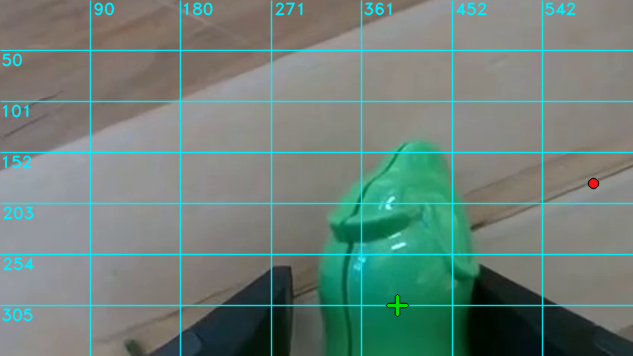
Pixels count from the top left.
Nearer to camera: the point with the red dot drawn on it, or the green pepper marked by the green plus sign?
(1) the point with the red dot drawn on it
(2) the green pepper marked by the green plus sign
2
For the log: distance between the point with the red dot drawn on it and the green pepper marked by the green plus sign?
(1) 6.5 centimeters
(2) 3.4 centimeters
1
